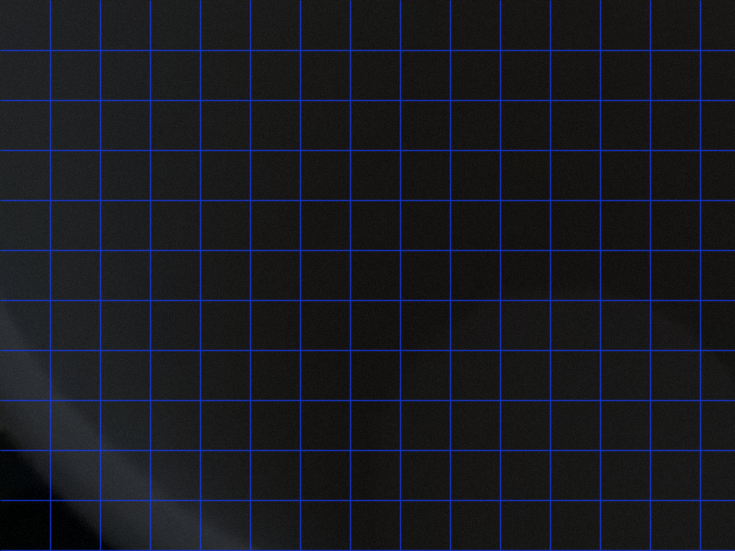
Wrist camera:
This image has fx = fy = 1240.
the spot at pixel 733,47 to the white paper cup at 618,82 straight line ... 13 mm
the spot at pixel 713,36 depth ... 106 mm
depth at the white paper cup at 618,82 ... 115 mm
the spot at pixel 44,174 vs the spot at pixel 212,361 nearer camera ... the spot at pixel 44,174
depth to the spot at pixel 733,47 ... 106 mm
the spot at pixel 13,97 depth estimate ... 74 mm
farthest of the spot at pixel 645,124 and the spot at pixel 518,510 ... the spot at pixel 518,510
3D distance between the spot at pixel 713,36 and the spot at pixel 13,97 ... 61 mm
